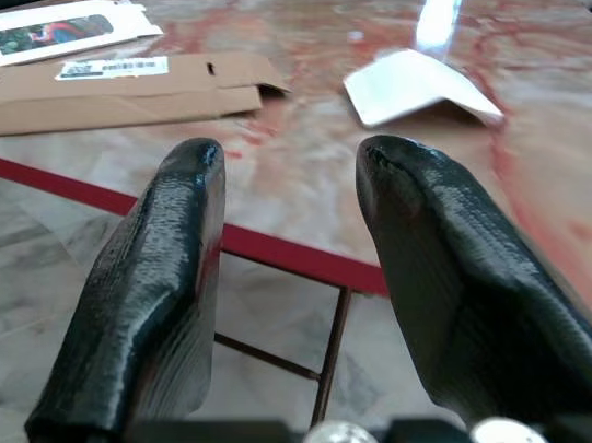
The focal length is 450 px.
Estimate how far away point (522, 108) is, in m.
0.336
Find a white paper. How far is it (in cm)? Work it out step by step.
Location: (406, 81)
Edge pixels: (347, 88), (475, 86)
Span in the image = √((475 - 347)² + (88 - 86)²) = 128 px
Real span ≈ 9.2 cm
Distance from the camera = focal length · real span / span in the image = 450 · 9.2 / 128 = 32.3 cm
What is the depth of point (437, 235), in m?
0.063
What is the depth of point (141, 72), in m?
0.388
